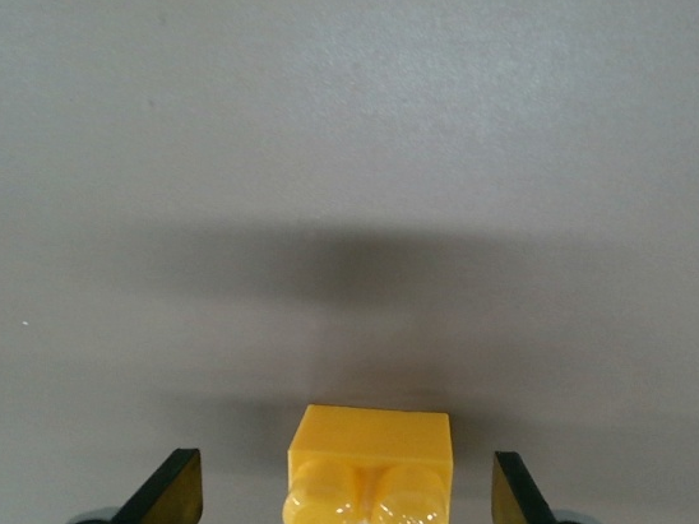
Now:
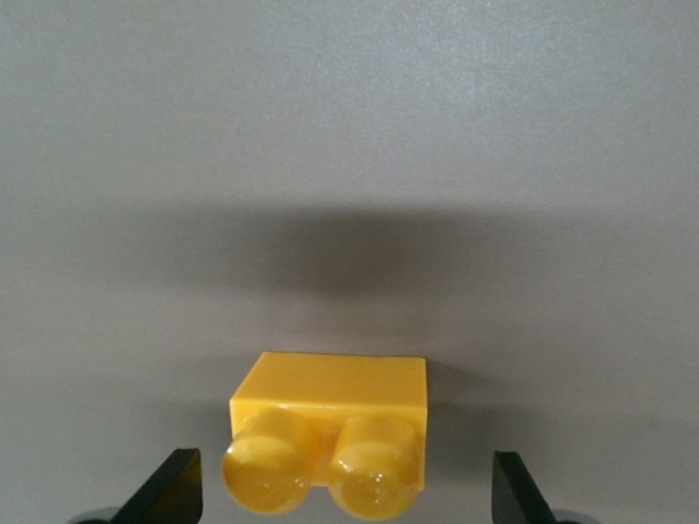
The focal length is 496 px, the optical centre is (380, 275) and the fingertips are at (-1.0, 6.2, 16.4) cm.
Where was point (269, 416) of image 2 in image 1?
[321, 465]
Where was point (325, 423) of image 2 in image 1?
[367, 471]
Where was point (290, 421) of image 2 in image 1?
[338, 470]
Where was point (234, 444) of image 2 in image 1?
[293, 490]
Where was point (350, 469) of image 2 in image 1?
[391, 514]
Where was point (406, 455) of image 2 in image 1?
[435, 501]
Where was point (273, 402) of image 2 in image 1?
[323, 453]
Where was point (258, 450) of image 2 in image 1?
[314, 496]
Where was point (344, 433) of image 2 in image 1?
[384, 481]
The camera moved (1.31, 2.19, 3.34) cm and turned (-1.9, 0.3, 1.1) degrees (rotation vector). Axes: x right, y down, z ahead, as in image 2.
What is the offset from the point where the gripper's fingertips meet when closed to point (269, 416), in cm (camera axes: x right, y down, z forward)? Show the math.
Match in image 1: (321, 465)
Lens distortion: small
Without the rotation = (321, 465) rotated by (1.9, -0.3, -1.1) degrees = (323, 448)
Disparity in x = 323 - 269 = 54 px
Pixels from centre = 323 - 380 = -57 px
Depth = (focal length · move right - pixels from centre · move ahead) / disparity = (496 · 1.31 - (-57) · 3.34) / 54 = (649.76 - (-190.38)) / 54 = 840.14 / 54 = 15.6 cm
Right of the camera = (x - centre x) · depth / focal length = (269 - 380) · 15.6 / 496 = -3.5 cm
Down from the camera = (y - centre y) · depth / focal length = (416 - 275) · 15.6 / 496 = 4.4 cm
From the fingertips = (right, down, depth) - fingertips = (-3.5, 4.4, 15.6) - (-1.0, 6.2, 16.4) = (-2.5, -1.8, -0.8) cm
Would closing now pinch that exact spot? no
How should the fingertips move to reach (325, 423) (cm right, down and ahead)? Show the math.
Match in image 1: (367, 471)
Lens distortion: small
Without the rotation = (367, 471) rotated by (1.9, -0.3, -1.1) degrees = (368, 452)
Disparity in x = 368 - 325 = 43 px
Pixels from centre = 368 - 380 = -12 px
Depth = (focal length · move right - pixels from centre · move ahead) / disparity = (496 · 1.31 - (-12) · 3.34) / 43 = (649.76 - (-40.08)) / 43 = 689.84 / 43 = 16.0 cm
Right of the camera = (x - centre x) · depth / focal length = (325 - 380) · 16.0 / 496 = -1.8 cm
Down from the camera = (y - centre y) · depth / focal length = (423 - 275) · 16.0 / 496 = 4.8 cm
From the fingertips = (right, down, depth) - fingertips = (-1.8, 4.8, 16.0) - (-1.0, 6.2, 16.4) = (-0.8, -1.4, -0.4) cm
Would closing now pinch that exact spot? maybe
